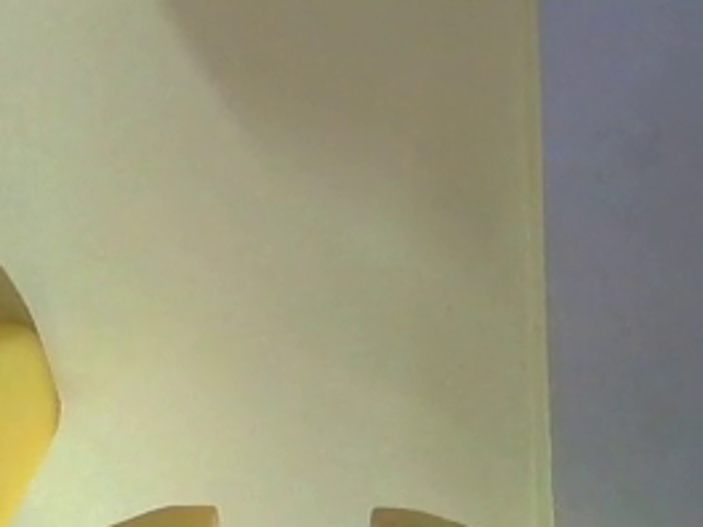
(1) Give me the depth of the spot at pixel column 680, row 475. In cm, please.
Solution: Maybe 8.4 centimeters.
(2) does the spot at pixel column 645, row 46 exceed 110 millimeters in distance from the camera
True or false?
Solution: False
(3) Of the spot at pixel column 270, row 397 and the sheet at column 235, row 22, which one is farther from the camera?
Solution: The spot at pixel column 270, row 397, by depth.
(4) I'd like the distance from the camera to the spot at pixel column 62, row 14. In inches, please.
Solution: Approximately 4.4 inches.
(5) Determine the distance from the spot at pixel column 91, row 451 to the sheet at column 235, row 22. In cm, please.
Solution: They're about 7.1 centimeters apart.
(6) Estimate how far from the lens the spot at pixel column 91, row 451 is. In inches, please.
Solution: I'd say 5.5 inches.
